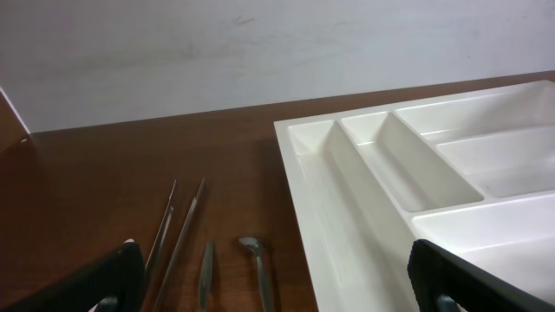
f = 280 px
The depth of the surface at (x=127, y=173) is 17 inches.
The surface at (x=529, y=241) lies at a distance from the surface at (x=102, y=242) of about 18 inches.
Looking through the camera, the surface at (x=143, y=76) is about 22 inches away.
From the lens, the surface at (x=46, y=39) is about 21 inches away.
